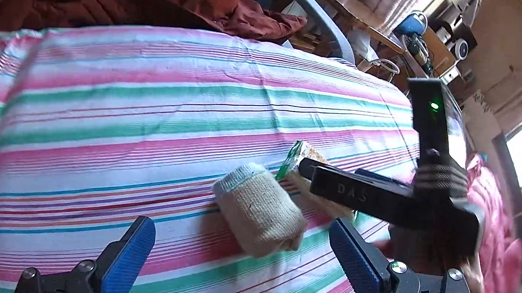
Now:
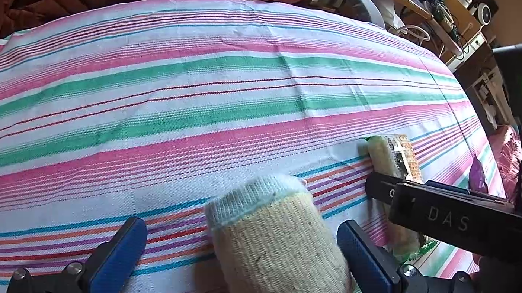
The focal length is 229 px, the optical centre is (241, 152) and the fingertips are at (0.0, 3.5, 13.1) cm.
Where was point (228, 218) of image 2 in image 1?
[229, 188]
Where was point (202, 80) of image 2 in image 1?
[212, 101]
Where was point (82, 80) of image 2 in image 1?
[127, 87]
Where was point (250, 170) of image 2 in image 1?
[242, 161]
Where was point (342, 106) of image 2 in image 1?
[304, 126]
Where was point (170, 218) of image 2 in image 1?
[194, 185]
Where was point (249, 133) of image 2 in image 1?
[241, 139]
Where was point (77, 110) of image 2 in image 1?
[125, 109]
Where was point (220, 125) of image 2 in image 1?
[223, 132]
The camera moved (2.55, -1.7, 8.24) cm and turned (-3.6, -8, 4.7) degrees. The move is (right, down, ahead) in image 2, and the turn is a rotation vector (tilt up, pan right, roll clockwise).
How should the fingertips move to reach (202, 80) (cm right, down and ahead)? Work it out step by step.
Match in image 1: (212, 101)
Lens distortion: small
Without the rotation = (212, 101) rotated by (3.6, 8, -4.7) degrees = (239, 87)
Parallax in x = 239 − 202 = 37 px
Pixels from centre = 239 − 241 = -2 px
Depth = (focal length × move right − pixels from centre × move ahead) / parallax = (229 × 2.55 − (-2) × 8.24) / 37 = (583.95 − (-16.48)) / 37 = 600.43 / 37 = 16.2 cm
Right of the camera ≈ -2.9 cm
Down from the camera ≈ -5.4 cm
From the fingertips = (right, down, depth) − fingertips = (-2.9, -5.4, 16.2) − (0.0, 3.5, 13.1) = (-2.9, -8.9, 3.1) cm
Would closing now pinch that exact spot? no
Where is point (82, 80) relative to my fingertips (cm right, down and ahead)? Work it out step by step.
Match in image 1: (127, 87)
Lens distortion: too large to triangulate
Estimated depth ≈ 13.4 cm
Right of the camera ≈ -11.8 cm
Down from the camera ≈ -5.4 cm
From the fingertips = (right, down, depth) − fingertips = (-11.8, -5.4, 13.4) − (0.0, 3.5, 13.1) = (-11.8, -8.9, 0.3) cm
Would closing now pinch that exact spot? no
